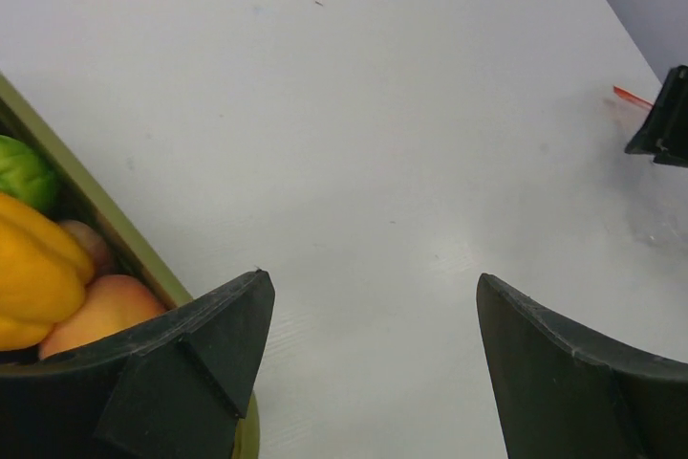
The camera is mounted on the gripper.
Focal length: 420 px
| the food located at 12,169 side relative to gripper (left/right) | left |
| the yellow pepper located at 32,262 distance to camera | 20.3cm |
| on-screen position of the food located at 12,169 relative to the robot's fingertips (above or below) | above |
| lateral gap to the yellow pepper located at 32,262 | left: 17.0cm |
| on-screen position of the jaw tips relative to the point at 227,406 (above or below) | above |
